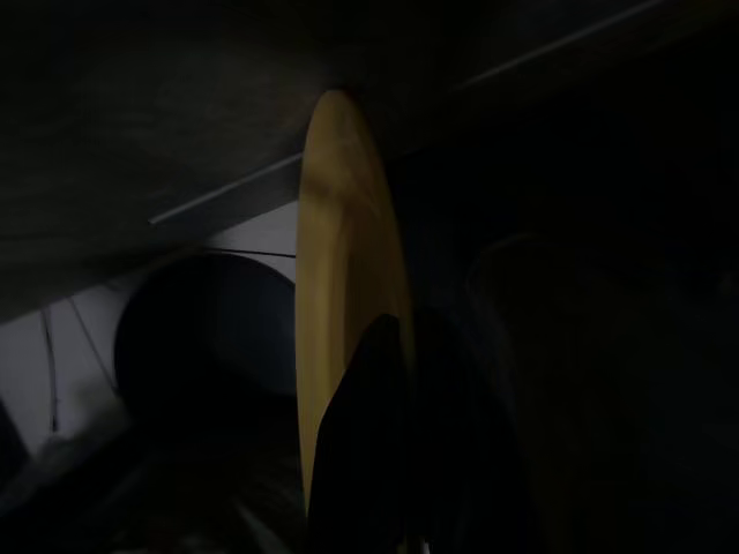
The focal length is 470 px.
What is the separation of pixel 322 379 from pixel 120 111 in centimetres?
16.5

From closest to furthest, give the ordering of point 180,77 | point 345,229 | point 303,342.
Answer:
point 180,77 < point 345,229 < point 303,342

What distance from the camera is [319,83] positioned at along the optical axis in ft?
0.548

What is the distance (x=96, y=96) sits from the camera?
12.2 cm

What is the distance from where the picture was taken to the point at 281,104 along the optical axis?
174mm

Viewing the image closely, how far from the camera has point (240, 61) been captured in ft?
0.425

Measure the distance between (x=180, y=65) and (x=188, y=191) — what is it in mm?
151

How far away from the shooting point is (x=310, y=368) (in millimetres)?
266

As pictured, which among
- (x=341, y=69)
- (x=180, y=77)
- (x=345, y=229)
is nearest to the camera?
(x=180, y=77)

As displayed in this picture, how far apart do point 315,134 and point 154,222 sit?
182 mm

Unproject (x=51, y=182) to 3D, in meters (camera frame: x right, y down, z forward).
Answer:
(-0.115, -0.033, 0.169)

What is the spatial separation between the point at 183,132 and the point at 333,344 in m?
0.123

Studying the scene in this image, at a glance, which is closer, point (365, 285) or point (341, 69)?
point (341, 69)

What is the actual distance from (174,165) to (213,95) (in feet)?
0.215

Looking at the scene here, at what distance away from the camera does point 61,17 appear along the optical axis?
9.0cm

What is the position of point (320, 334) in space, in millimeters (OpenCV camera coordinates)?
(-26, 33, 251)

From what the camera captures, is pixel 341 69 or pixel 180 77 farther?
pixel 341 69

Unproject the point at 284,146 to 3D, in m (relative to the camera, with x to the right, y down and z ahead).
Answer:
(-0.044, -0.067, 0.245)

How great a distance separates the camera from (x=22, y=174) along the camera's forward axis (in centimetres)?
15.4

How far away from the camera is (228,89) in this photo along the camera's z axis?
144 mm

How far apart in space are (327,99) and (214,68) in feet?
0.160

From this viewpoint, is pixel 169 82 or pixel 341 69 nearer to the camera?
pixel 169 82

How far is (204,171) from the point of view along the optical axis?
232 millimetres
